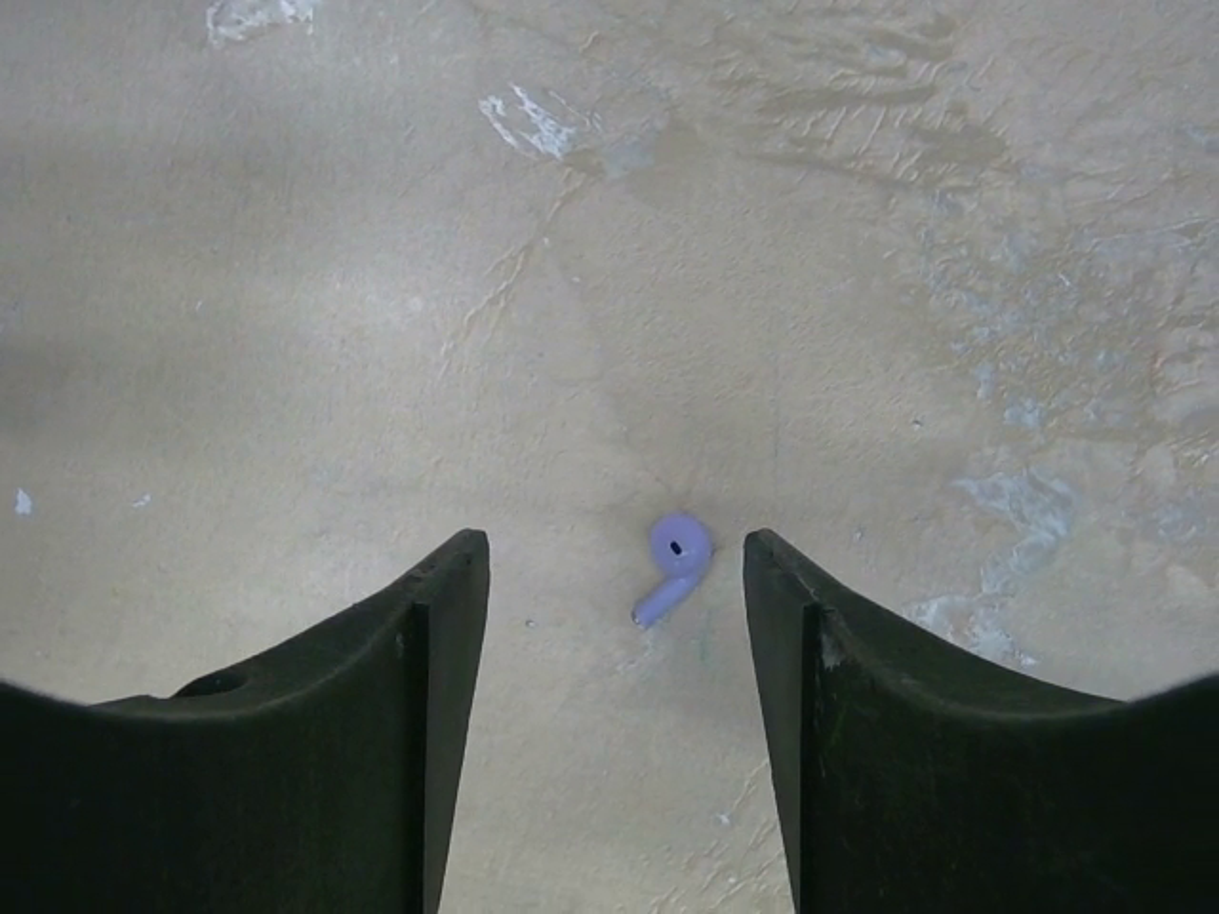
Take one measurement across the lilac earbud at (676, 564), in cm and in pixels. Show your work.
True size ≈ 2.9 cm
Edges: (666, 614), (687, 514)
Apparent size = √((687 - 666)² + (614 - 514)²) = 102 px
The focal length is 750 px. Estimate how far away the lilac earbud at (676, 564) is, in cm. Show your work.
Distance from the camera = focal length · true size / apparent size = 750 · 2.9 / 102 = 21.3 cm
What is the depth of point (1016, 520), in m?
0.195
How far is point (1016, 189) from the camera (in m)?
0.181
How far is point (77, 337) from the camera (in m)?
0.206
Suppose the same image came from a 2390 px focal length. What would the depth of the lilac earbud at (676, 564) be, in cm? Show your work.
Distance from the camera = focal length · true size / apparent size = 2390 · 2.9 / 102 = 68.0 cm
